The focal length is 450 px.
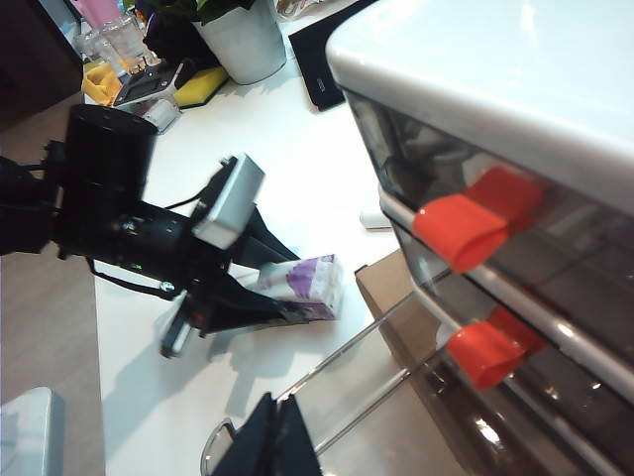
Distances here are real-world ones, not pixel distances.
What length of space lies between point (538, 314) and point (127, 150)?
283 mm

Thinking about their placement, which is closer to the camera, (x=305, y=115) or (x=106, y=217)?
(x=106, y=217)

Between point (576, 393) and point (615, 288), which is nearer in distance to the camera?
point (615, 288)

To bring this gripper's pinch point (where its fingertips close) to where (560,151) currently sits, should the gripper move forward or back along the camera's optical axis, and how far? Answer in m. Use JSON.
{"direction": "back", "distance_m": 0.029}

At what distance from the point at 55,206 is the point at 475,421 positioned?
11.88 inches

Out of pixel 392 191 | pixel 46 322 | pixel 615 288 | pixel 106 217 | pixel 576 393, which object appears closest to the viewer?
pixel 615 288

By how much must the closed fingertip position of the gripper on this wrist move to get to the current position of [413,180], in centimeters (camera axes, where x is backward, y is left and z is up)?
(-2.7, -3.4, 5.2)

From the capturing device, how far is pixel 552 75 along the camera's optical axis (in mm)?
75

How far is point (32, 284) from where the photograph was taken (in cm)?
225.6

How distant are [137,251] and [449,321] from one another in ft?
0.815

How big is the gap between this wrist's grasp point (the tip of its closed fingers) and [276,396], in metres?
0.266

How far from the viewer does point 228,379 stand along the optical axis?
37.6cm

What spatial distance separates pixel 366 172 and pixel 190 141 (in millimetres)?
390

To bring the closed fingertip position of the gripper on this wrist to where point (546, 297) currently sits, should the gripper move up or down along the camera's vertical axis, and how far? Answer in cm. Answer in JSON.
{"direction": "up", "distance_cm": 2.3}

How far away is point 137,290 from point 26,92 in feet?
13.284

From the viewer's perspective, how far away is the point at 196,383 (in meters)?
0.385

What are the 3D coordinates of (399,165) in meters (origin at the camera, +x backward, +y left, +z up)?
(-0.124, -0.021, 0.020)

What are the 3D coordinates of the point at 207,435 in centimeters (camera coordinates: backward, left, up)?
(-34.4, 8.8, -15.2)

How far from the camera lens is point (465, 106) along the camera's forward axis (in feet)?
0.266

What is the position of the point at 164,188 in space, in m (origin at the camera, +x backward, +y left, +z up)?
(-0.684, 0.239, 0.072)

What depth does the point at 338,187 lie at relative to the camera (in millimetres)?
517

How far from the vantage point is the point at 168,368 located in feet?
1.344

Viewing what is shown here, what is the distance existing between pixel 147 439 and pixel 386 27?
363 mm

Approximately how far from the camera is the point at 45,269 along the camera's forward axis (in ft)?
7.614

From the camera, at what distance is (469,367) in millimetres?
125

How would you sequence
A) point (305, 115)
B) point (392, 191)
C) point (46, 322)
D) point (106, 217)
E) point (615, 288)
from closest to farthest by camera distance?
point (615, 288)
point (392, 191)
point (106, 217)
point (305, 115)
point (46, 322)

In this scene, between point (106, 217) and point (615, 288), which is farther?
point (106, 217)
